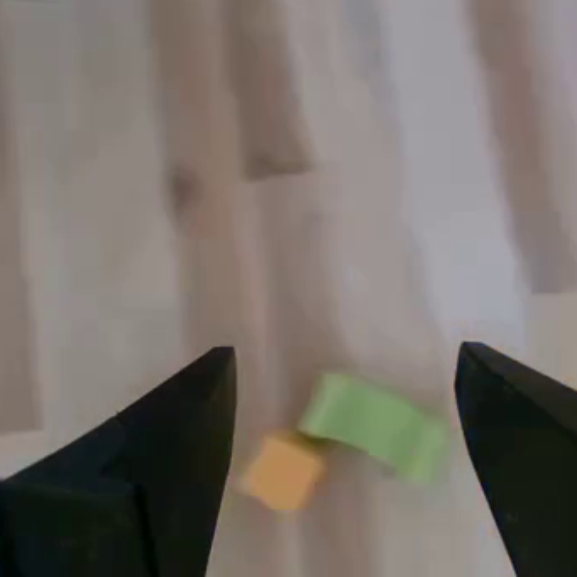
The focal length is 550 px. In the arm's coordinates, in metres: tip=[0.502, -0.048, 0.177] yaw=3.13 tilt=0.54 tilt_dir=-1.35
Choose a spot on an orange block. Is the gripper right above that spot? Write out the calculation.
Orange block: at (285, 469)
Spot straight below the gripper: (365, 367)
Gap right in the picture ≈ -0.036 m
Gap up in the picture ≈ -0.046 m
Picture right, in the arm's axes = (cos(yaw), sin(yaw)) = (cos(3.13), sin(3.13)) = (-1.000, 0.012)
Picture up, in the arm's axes = (-sin(yaw), cos(yaw)) = (-0.012, -1.000)
Move = gap right × picture right + gap up × picture up = -0.036 × (-1.000, 0.012) + (-0.046) × (-0.012, -1.000) = (0.037, 0.046) m
Goal = tip + move = (0.502, -0.048) + (0.037, 0.046) = (0.539, -0.002) m
Distance to move = √(0.037² + 0.046²) = 0.059 m
Lined up (within 0.02 m)? 0.059 ≥ 0.02, so no
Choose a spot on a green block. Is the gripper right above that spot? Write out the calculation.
Green block: at (361, 417)
Spot straight below the gripper: (365, 367)
Gap right in the picture ≈ -0.002 m
Gap up in the picture ≈ -0.024 m
Picture right, in the arm's axes = (cos(yaw), sin(yaw)) = (cos(3.13), sin(3.13)) = (-1.000, 0.012)
Picture up, in the arm's axes = (-sin(yaw), cos(yaw)) = (-0.012, -1.000)
Move = gap right × picture right + gap up × picture up = -0.002 × (-1.000, 0.012) + (-0.024) × (-0.012, -1.000) = (0.002, 0.024) m
Goal = tip + move = (0.502, -0.048) + (0.002, 0.024) = (0.504, -0.024) m
Distance to move = √(0.002² + 0.024²) = 0.024 m
Lined up (within 0.02 m)? 0.024 ≥ 0.02, so no
